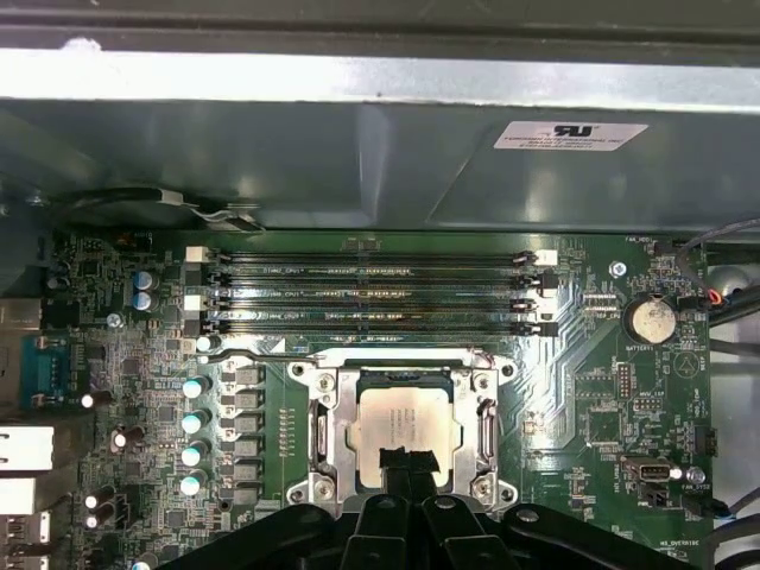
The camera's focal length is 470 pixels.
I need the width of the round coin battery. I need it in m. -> Approximately 0.024 metres.
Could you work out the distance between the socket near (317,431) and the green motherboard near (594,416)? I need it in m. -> Approximately 0.127 metres.
